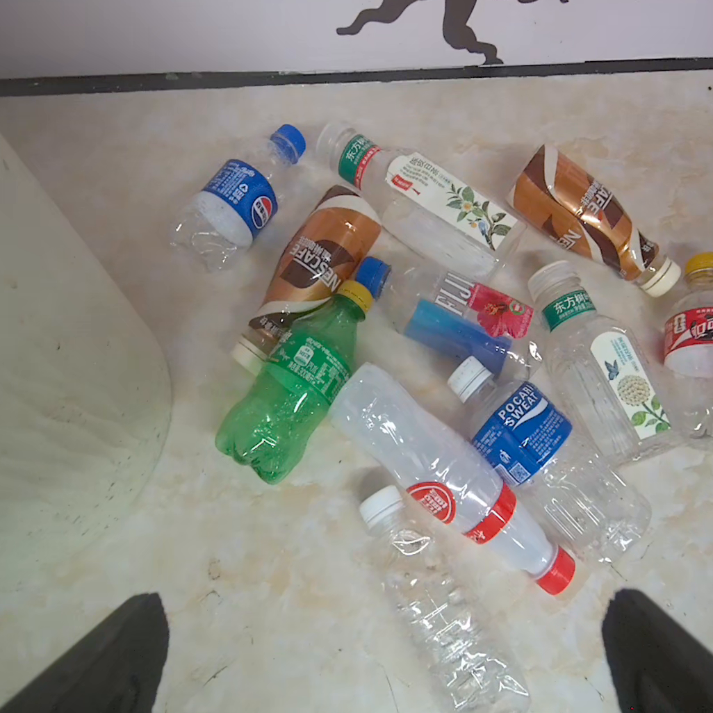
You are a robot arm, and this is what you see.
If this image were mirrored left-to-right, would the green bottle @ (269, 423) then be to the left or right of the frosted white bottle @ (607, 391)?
right
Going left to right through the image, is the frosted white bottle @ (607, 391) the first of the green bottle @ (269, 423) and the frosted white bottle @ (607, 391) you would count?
no
